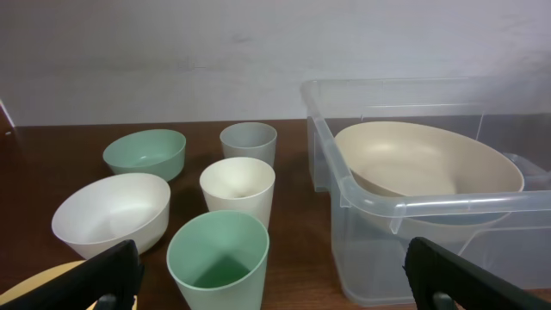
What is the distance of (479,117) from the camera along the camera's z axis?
1.409ft

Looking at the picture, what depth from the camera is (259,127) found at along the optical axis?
40.2 cm

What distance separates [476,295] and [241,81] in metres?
0.563

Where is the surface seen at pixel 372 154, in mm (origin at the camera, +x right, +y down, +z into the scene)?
(141, -2, 411)

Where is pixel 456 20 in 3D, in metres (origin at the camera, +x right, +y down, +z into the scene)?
(0.347, -0.261, 0.532)

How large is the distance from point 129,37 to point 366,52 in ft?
1.523

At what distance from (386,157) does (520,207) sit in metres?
0.245

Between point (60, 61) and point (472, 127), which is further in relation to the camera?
point (60, 61)

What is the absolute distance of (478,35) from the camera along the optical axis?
1.796 feet

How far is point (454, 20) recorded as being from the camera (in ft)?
1.744

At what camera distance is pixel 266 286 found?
0.277m

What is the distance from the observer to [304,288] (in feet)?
0.901

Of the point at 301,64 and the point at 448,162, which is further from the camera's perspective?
the point at 301,64

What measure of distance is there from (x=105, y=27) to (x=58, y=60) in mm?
128

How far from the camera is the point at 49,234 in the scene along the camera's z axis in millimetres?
343

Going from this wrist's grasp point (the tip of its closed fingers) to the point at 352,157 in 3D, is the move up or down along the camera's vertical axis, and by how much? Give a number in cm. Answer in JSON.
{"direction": "up", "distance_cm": 3.2}

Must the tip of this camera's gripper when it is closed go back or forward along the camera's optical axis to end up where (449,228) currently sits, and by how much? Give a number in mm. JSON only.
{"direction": "forward", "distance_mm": 93}

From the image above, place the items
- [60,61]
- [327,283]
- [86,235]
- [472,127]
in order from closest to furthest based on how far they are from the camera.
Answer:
[327,283] < [86,235] < [472,127] < [60,61]

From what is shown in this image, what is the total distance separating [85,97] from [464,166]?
0.709 meters

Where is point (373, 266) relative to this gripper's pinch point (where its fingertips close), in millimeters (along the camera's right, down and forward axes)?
(78, 55, 128)

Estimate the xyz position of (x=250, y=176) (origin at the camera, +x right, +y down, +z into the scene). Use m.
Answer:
(-0.030, 0.024, 0.329)

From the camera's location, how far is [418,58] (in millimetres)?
568

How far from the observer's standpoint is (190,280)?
23.8 centimetres

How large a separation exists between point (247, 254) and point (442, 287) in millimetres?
206

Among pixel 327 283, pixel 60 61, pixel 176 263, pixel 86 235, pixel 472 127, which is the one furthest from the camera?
pixel 60 61

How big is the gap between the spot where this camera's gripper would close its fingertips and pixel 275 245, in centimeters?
23.6

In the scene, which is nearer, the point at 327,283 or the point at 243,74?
the point at 327,283
